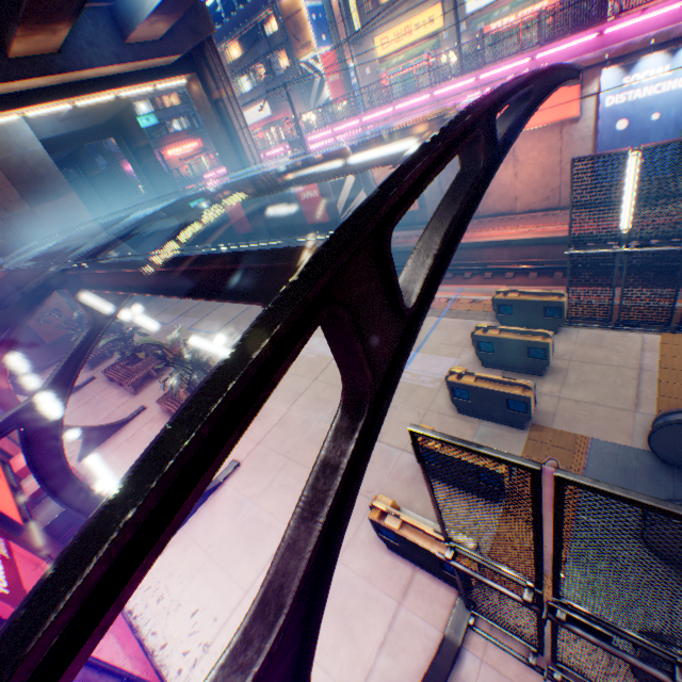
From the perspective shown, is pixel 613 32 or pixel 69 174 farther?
pixel 69 174

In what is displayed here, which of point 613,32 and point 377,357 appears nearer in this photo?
point 377,357

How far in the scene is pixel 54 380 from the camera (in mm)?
6793

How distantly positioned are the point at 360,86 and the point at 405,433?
32294mm

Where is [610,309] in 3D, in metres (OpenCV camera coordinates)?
(7.89, -0.92, 10.00)

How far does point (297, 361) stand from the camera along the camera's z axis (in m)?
14.1

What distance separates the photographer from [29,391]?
17375mm

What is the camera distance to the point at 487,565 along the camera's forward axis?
4.34 m

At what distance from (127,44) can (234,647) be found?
25467mm

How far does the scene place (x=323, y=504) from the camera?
2455 mm

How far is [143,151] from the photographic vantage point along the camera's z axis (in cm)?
3145

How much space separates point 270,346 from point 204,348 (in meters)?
17.6

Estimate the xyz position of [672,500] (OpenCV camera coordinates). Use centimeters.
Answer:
(519, 249, 533)

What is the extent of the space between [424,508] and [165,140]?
59.7m

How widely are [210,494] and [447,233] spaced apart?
9822 mm

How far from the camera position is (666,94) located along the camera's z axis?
1262 cm

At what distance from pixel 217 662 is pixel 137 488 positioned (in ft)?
5.06

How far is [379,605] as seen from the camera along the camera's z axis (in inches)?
253

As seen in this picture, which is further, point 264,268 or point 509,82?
point 509,82

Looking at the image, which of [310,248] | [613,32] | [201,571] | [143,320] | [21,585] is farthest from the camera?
[143,320]

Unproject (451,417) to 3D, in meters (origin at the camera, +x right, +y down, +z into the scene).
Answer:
(3.03, 2.10, 9.38)

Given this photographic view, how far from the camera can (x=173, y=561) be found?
28.2ft

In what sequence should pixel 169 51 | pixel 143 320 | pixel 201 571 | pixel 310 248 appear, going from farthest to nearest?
pixel 143 320 > pixel 169 51 > pixel 201 571 > pixel 310 248
